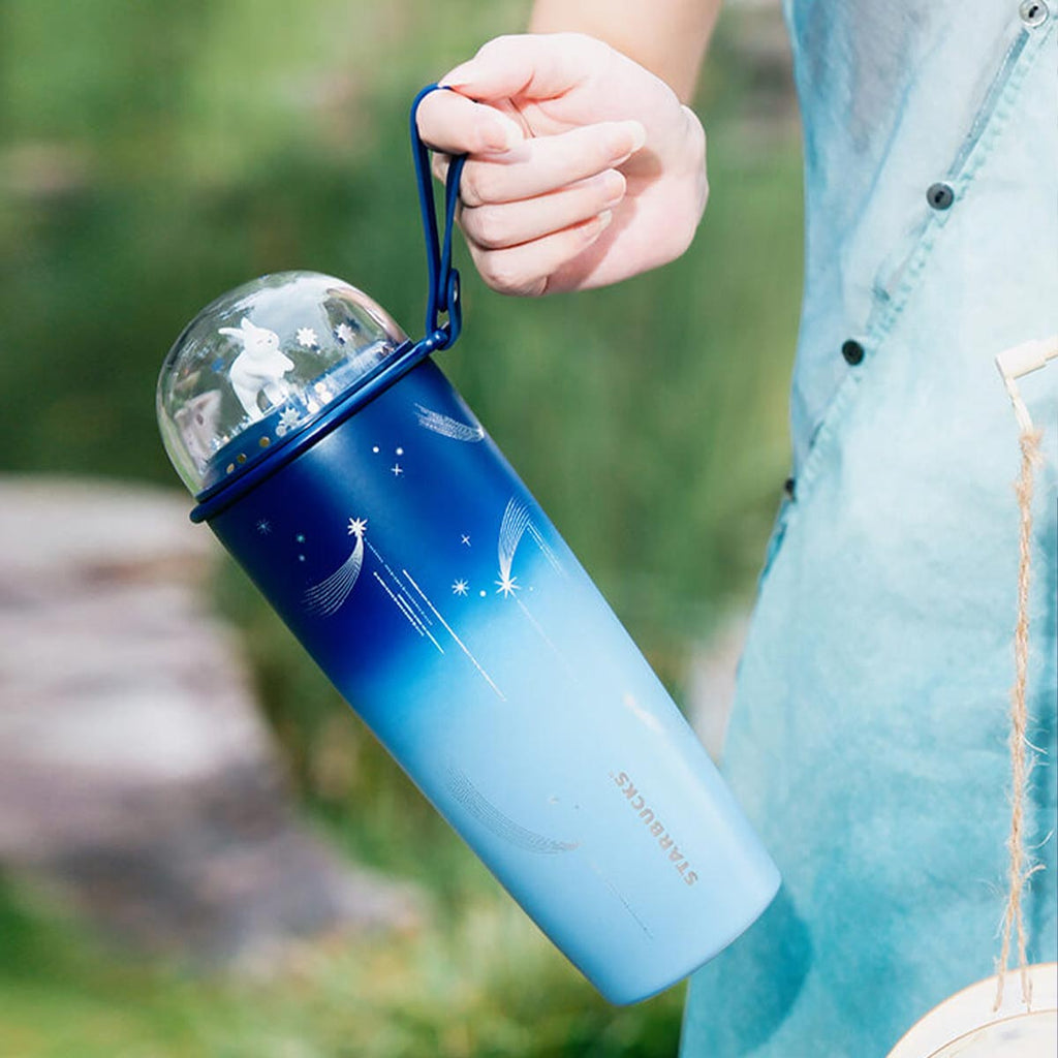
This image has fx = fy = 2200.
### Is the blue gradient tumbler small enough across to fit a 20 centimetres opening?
Yep.

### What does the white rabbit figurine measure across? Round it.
2 centimetres.

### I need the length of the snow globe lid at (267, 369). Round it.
7 centimetres.

